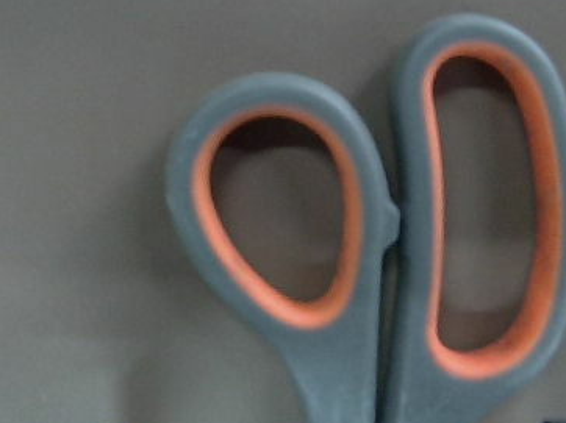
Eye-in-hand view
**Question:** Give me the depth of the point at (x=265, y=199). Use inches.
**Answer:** 5.7

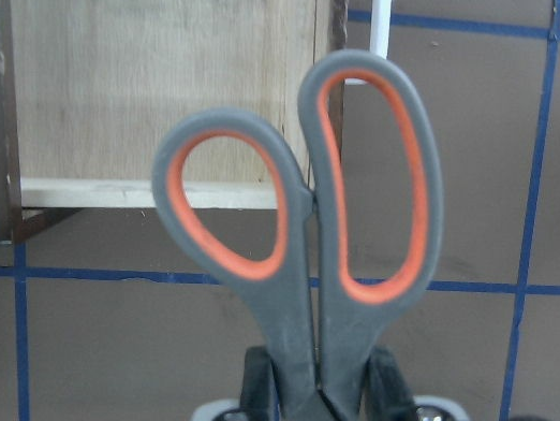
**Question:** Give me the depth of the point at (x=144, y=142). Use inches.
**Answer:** 12.5

